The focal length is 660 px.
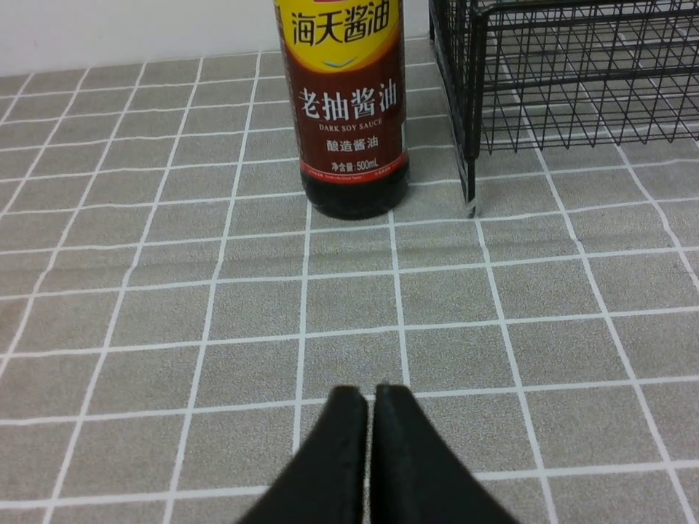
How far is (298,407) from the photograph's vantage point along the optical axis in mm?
289

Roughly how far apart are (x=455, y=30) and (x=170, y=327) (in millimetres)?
234

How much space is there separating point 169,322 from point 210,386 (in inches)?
1.99

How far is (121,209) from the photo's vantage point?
0.414m

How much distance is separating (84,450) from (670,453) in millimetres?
240

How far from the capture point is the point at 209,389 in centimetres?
30.1

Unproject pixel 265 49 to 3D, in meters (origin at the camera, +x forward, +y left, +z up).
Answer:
(0.572, 0.072, 0.184)

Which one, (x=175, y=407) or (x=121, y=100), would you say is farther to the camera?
(x=121, y=100)

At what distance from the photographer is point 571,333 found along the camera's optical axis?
0.308 metres

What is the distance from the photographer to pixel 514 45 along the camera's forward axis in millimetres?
519

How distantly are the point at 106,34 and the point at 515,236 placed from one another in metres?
0.391

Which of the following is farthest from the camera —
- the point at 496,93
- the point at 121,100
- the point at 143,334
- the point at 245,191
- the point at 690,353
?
the point at 121,100

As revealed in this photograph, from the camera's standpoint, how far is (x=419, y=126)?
458mm

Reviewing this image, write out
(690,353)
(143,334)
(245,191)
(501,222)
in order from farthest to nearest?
(245,191)
(501,222)
(143,334)
(690,353)

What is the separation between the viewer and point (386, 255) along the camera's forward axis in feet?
1.182

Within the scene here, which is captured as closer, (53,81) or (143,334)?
(143,334)

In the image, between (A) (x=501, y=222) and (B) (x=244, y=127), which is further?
(B) (x=244, y=127)

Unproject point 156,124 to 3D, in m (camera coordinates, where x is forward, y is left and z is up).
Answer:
(0.492, 0.143, 0.102)

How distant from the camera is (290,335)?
1.057 feet

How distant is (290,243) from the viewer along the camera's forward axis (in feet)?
1.233

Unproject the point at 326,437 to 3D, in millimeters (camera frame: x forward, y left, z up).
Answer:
(93, 3, -25)

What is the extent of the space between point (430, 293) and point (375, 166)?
0.078 m

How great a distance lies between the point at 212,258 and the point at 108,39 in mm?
291
